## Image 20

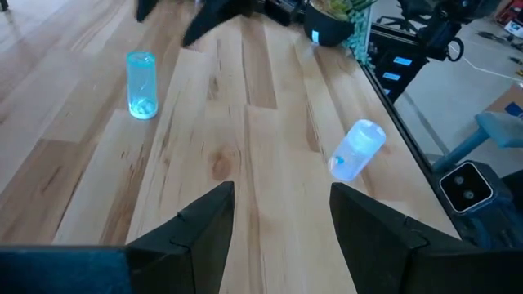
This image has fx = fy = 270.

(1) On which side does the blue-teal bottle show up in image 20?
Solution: left
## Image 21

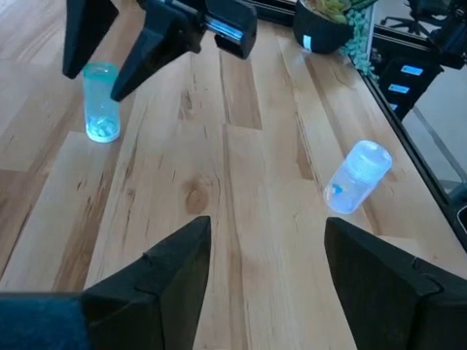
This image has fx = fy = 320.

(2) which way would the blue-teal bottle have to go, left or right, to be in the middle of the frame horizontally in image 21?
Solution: left
